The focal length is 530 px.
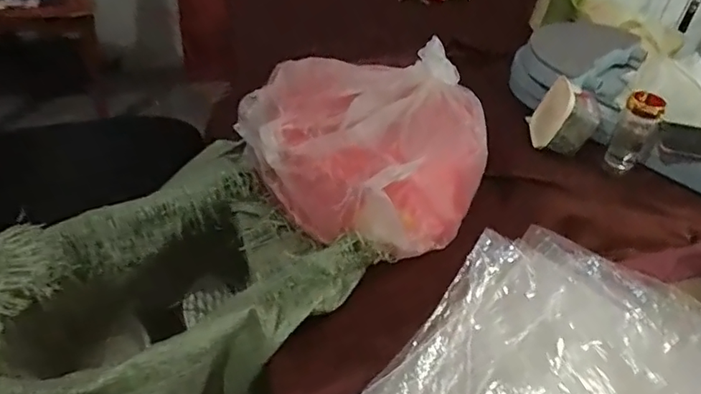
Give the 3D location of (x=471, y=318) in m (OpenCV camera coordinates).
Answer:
(0.122, 0.122, 0.521)

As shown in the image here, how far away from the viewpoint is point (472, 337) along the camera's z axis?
0.506 metres

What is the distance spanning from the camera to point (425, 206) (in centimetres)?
58.2

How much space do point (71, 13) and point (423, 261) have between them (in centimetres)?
144.9

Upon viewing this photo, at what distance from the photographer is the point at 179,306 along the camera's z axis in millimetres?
783

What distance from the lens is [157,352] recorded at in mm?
511

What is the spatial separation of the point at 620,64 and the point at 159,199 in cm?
85.6

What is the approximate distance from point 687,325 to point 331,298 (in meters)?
0.377

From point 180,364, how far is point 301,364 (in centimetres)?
11.4

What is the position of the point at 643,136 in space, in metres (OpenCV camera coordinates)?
(0.457, -0.094, 0.788)

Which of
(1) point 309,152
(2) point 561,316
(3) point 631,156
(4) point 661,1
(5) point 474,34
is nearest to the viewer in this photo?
(2) point 561,316

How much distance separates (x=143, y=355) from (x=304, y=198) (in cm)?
21.4

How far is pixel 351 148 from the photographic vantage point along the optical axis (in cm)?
56.4

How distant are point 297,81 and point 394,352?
33.4cm

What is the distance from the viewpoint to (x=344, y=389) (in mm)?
498

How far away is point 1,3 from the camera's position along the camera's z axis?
4.779ft

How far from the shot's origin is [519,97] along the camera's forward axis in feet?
3.067

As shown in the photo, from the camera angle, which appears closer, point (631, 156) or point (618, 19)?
point (631, 156)

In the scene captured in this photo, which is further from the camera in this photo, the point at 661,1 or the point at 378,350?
the point at 661,1

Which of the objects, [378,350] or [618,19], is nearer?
[378,350]

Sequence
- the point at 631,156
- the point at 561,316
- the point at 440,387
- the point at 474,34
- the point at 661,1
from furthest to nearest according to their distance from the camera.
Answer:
the point at 661,1 → the point at 474,34 → the point at 631,156 → the point at 561,316 → the point at 440,387

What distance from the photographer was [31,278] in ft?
1.916

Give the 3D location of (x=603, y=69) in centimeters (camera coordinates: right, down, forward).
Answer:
(47.4, -23.9, 95.3)
